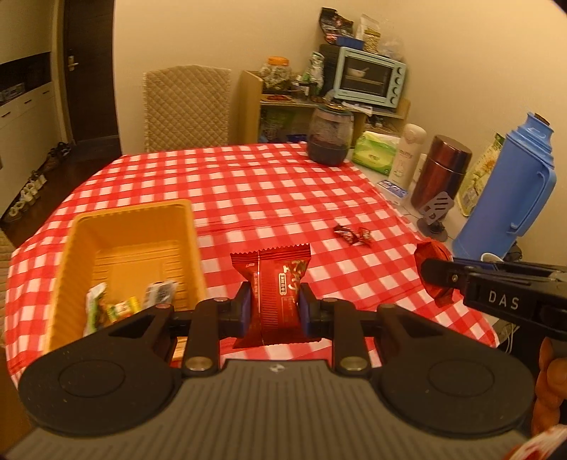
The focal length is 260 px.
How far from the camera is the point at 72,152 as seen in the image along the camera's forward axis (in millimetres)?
2321

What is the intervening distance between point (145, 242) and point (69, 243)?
0.460ft

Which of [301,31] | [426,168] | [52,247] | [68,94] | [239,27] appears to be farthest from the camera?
[68,94]

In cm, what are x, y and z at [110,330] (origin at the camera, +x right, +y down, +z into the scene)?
(-5.5, 3.5, 6.9)

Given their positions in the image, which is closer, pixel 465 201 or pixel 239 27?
pixel 465 201

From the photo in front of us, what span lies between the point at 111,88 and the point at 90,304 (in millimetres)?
3056

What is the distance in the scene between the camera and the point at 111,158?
7.369 feet

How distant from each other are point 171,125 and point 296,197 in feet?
3.010

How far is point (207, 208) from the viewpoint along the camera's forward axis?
522mm

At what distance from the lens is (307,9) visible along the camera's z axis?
1.156 meters

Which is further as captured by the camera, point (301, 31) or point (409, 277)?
point (301, 31)

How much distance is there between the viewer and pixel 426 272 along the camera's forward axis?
0.600 feet

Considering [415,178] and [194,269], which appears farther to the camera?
[415,178]

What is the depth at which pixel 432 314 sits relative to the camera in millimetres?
364

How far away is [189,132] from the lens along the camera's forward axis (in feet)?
4.036

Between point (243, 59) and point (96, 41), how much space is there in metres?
2.215

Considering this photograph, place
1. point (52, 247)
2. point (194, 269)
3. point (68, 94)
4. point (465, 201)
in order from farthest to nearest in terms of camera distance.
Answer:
point (68, 94)
point (465, 201)
point (52, 247)
point (194, 269)

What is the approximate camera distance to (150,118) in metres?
1.110

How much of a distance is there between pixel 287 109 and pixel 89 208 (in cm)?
133.7

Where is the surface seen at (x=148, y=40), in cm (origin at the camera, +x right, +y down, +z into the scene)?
(-68.4, -98.2, 104.0)

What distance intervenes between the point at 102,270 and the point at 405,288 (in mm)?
512

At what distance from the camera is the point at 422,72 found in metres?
1.125

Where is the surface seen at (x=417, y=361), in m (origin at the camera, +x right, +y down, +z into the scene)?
(0.038, 0.036, 0.055)
